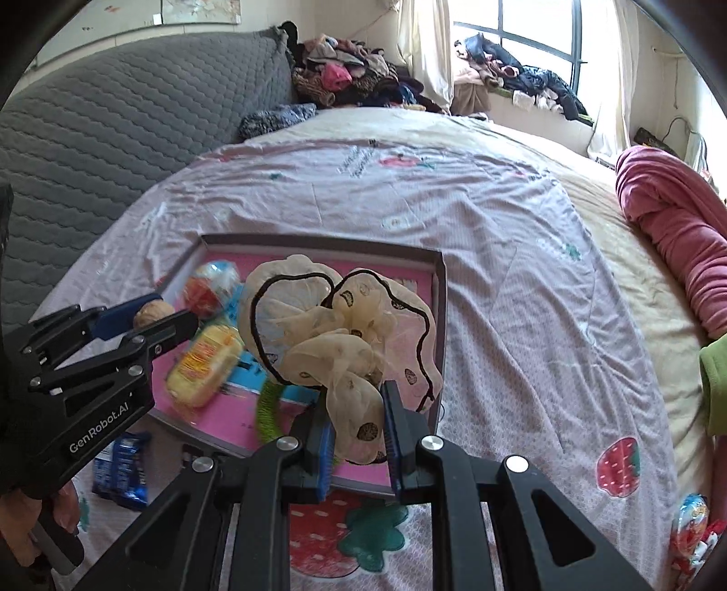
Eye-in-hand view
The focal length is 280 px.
<question>Tell me the distance between the camera and pixel (472, 397).
[a] 0.430 m
[b] 0.205 m
[c] 0.098 m
[d] 0.901 m</question>
<answer>b</answer>
<question>Estimate depth: pixel (193, 114).
[a] 0.135 m
[b] 0.644 m
[c] 0.295 m
[d] 1.408 m</question>
<answer>b</answer>
<question>Which is at a greater distance from the camera, pixel (447, 408) or pixel (472, 318)?
[a] pixel (472, 318)
[b] pixel (447, 408)</question>
<answer>a</answer>
<question>Measure how far pixel (213, 434) and pixel (193, 114) are from each other.
[a] 3.079 m
[b] 5.326 m
[c] 1.780 m
[d] 1.029 m</question>
<answer>d</answer>
<question>Distance of pixel (485, 102) relative to pixel (447, 408)?
[a] 1.786 m
[b] 2.578 m</question>
<answer>b</answer>
<question>What is the distance between the camera and pixel (491, 104)?
[a] 1.668 m
[b] 3.036 m</question>
<answer>a</answer>
<question>For this image, is the camera closer to pixel (485, 102) or not, when compared with pixel (213, 434)?
[a] Yes
[b] No</question>
<answer>b</answer>
